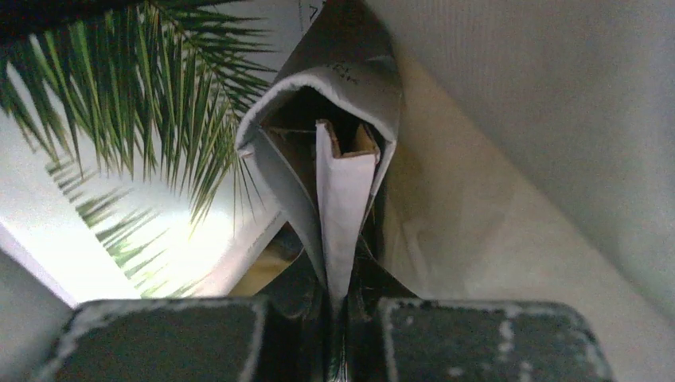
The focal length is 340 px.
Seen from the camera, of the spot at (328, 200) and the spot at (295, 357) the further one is the spot at (328, 200).
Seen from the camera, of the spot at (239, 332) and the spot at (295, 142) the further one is the spot at (295, 142).
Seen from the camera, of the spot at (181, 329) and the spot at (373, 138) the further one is the spot at (373, 138).
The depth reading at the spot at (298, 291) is 8 centimetres.
